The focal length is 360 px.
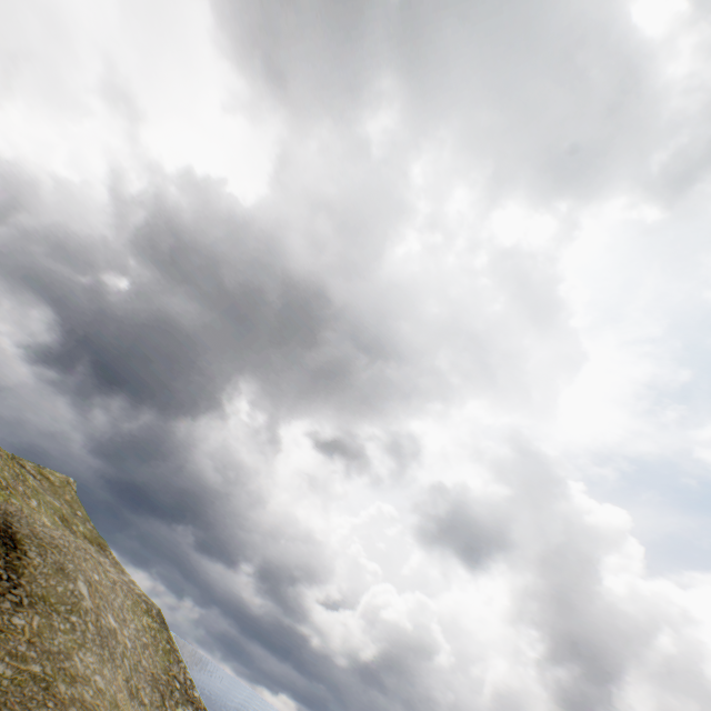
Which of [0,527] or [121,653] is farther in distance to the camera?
[121,653]

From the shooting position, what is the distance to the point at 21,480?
40.6 m

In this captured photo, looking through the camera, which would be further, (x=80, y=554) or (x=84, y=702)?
(x=80, y=554)

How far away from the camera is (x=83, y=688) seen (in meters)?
21.1

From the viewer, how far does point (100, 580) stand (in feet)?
107

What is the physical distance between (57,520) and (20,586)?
78.8 ft

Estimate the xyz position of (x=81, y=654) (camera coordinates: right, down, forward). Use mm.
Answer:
(-17862, 19528, 23188)

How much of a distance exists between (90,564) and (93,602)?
540 centimetres

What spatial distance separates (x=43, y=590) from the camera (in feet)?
82.4

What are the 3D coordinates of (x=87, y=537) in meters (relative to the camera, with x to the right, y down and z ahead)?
(-35.73, 24.19, 47.34)

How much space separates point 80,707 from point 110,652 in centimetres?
896

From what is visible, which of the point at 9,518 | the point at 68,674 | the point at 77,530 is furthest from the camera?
the point at 77,530

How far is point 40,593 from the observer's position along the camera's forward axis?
2461 cm

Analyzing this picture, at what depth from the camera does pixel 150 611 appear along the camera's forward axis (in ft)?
136

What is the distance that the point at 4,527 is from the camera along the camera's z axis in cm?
2772

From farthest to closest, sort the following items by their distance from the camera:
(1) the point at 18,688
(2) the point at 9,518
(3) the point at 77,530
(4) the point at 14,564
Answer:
(3) the point at 77,530, (2) the point at 9,518, (4) the point at 14,564, (1) the point at 18,688

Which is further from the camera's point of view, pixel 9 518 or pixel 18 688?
pixel 9 518

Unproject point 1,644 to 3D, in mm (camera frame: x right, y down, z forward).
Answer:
(-19004, 15544, 19094)

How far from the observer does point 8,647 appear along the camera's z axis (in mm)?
19250

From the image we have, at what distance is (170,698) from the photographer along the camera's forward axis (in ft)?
109

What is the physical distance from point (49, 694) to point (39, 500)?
104 ft

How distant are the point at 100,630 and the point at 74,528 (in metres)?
24.8

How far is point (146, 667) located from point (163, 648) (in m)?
6.61
